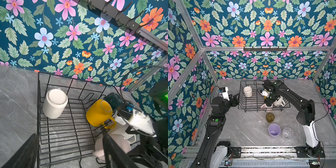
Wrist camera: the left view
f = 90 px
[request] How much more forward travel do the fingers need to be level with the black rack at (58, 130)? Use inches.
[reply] roughly 7.5 in
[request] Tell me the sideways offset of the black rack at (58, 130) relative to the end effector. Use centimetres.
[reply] 5.3 cm to the left
